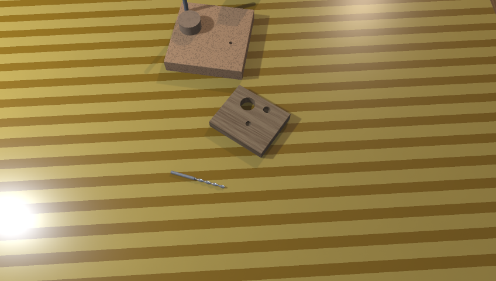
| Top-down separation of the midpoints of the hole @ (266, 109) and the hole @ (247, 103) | 0.9 inches |
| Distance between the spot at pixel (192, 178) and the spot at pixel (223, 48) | 6.5 inches |
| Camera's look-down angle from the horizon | 64° |
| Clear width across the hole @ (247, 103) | 0.7 inches |
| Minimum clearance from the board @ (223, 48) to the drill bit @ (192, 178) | 5.1 inches |
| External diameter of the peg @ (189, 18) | 1.1 inches |
